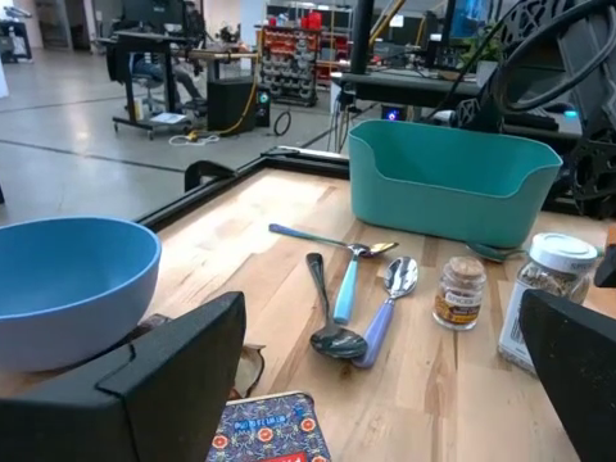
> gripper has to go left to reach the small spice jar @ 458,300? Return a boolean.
False
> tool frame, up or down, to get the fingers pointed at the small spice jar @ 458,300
The gripper should go down.
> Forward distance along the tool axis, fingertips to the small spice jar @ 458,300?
8.7 inches in the pointing direction.
